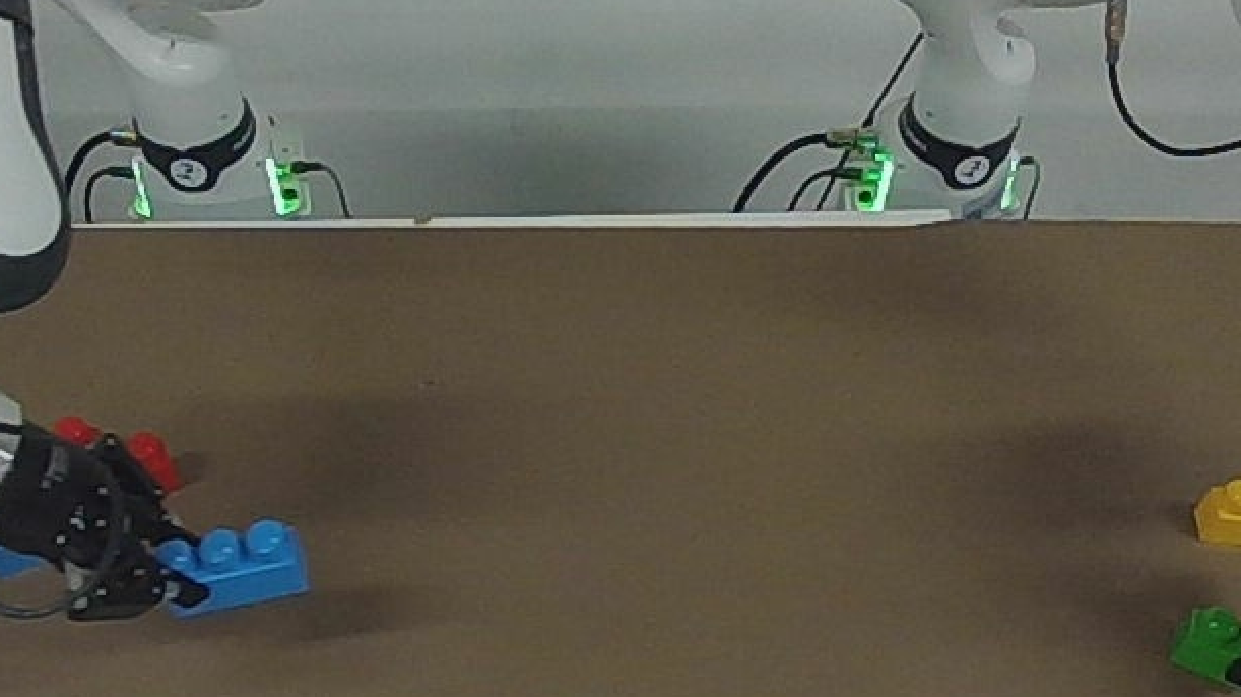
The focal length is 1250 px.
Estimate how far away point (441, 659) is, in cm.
96.6
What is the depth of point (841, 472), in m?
1.077
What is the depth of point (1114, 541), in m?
1.034
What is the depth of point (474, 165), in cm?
199.8
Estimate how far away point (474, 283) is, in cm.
120.0
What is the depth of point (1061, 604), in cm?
99.9
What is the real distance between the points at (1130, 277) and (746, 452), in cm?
44.2
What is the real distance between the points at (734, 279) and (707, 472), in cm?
23.1
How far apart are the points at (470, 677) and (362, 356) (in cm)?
34.2
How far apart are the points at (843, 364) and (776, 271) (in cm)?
12.8
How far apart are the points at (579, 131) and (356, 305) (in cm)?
87.3
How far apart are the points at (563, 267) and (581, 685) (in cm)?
44.3
